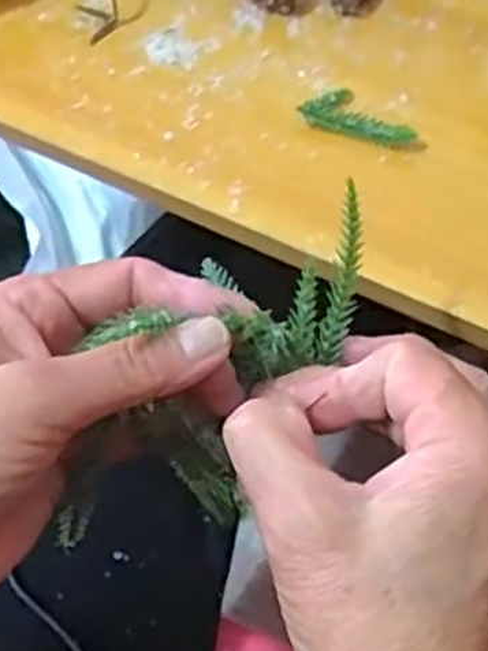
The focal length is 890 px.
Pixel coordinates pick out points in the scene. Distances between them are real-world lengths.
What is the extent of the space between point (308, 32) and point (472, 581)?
31.2 cm

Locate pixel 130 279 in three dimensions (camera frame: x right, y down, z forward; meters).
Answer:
(-0.036, -0.015, 0.282)

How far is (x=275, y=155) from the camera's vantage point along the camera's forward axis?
0.401m

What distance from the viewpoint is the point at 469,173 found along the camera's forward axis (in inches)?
15.10

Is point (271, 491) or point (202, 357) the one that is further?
point (202, 357)

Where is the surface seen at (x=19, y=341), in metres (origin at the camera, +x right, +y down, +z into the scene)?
(-0.065, 0.004, 0.263)

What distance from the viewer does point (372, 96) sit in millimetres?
412

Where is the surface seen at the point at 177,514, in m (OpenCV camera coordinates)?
(-0.033, 0.095, 0.454)

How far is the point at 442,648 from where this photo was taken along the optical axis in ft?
0.675

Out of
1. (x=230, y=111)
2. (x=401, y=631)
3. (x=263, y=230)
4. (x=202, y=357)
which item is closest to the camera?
(x=401, y=631)

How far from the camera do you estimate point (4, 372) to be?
0.811 ft

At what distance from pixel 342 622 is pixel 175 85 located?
0.962 ft

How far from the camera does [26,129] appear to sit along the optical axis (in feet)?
1.396

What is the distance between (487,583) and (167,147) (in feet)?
0.867

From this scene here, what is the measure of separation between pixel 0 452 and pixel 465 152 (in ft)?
0.821

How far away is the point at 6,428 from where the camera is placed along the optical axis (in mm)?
237

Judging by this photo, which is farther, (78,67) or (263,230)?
(78,67)

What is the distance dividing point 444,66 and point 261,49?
0.299 feet

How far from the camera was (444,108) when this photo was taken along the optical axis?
15.96 inches

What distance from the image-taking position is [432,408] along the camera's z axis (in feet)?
0.755

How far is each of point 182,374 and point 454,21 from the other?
0.272 m

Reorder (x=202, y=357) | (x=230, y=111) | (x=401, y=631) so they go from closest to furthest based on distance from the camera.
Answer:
(x=401, y=631), (x=202, y=357), (x=230, y=111)

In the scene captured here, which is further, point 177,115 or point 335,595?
point 177,115
